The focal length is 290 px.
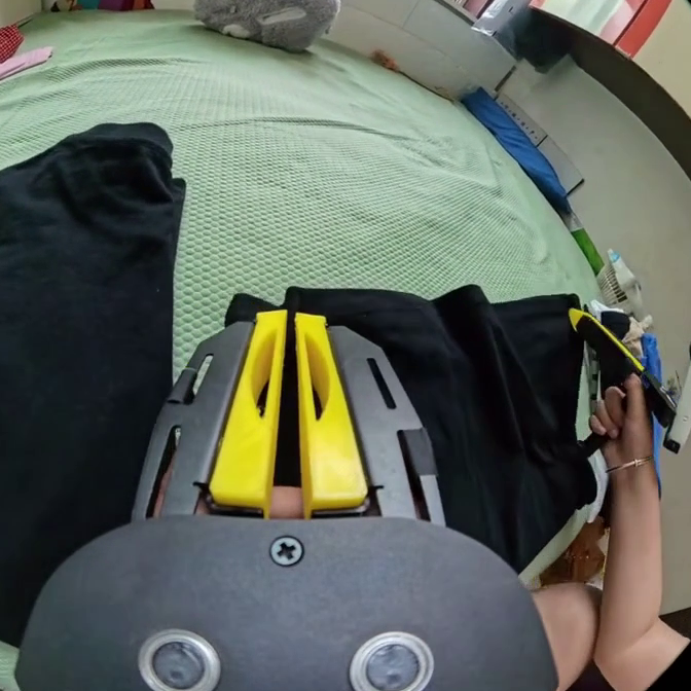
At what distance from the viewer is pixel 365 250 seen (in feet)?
1.02

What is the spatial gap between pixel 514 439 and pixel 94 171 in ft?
1.62

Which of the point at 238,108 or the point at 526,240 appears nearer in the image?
the point at 238,108

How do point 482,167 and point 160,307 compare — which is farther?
point 482,167

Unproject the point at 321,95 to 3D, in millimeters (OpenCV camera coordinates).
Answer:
(-28, -540, 486)

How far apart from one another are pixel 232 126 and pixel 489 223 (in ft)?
1.60

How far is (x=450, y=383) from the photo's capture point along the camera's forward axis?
294mm

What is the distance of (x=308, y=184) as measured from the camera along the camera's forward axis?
0.31 metres

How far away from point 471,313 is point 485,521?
0.23 metres

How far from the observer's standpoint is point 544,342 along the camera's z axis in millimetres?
397

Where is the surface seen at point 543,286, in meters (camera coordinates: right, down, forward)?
(0.412, -0.113, 0.522)

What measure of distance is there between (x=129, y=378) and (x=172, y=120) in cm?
34.2

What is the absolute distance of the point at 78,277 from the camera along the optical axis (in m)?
0.14

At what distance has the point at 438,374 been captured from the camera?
0.944 feet

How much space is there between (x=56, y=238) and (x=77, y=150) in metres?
0.09

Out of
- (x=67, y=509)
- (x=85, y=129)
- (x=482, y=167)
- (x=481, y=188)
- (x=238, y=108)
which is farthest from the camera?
(x=482, y=167)

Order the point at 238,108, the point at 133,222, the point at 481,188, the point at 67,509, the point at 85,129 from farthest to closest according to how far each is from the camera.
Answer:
the point at 481,188, the point at 238,108, the point at 85,129, the point at 133,222, the point at 67,509

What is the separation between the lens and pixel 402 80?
2.956 ft

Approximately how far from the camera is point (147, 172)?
0.550ft

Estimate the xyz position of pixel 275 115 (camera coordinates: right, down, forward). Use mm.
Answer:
(-93, -349, 346)

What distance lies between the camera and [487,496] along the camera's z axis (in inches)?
10.96

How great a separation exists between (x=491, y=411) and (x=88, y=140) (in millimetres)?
484

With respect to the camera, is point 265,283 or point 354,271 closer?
point 265,283
